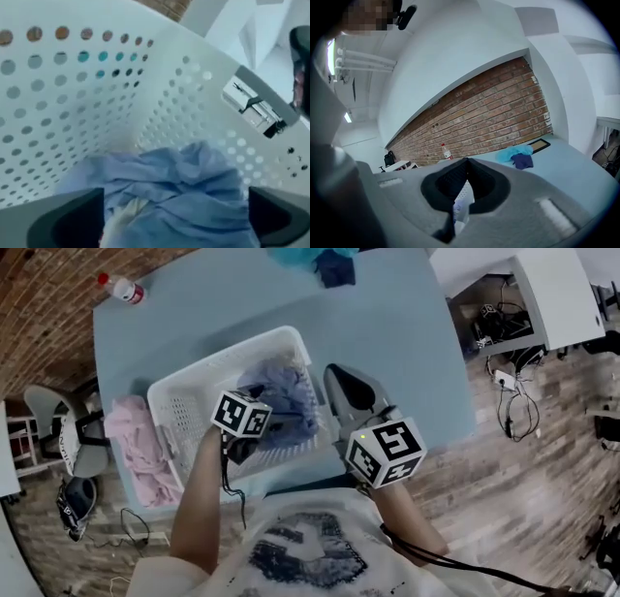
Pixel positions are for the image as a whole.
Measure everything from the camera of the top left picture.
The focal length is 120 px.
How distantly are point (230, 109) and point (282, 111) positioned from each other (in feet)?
0.173

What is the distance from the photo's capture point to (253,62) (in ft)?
7.274

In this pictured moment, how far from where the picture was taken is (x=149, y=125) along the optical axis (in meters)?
0.188

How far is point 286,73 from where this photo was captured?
2.532 m

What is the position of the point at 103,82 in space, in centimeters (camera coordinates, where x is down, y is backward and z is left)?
(-3.8, -11.1, 4.7)

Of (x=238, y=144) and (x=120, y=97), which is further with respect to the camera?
(x=120, y=97)

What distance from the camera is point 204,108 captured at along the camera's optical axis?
5.01 inches

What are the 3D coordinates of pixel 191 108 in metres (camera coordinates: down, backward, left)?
(-0.018, -0.137, -0.041)

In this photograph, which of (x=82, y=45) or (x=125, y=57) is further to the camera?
(x=125, y=57)

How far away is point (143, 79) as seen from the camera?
0.144 metres

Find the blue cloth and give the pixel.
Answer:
(178, 228)

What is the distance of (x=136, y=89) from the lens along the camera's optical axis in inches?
5.92

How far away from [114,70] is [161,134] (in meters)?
0.105

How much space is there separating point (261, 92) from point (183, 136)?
0.104 m

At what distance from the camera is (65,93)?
0.089m

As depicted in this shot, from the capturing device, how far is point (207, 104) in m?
0.124

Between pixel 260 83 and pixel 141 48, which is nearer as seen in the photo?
pixel 260 83
